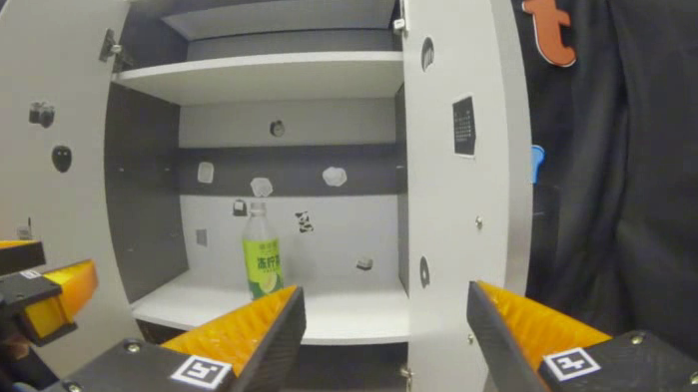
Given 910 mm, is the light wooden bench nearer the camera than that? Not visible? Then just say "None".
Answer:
None
